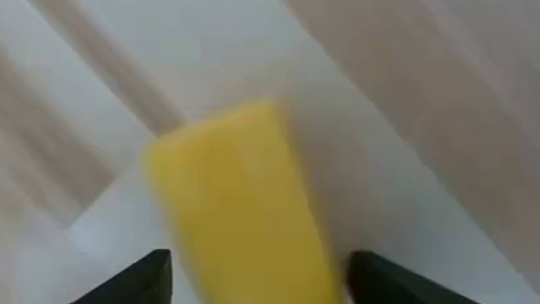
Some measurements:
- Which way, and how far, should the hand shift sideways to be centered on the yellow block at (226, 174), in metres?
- It's 0.011 metres to the left.
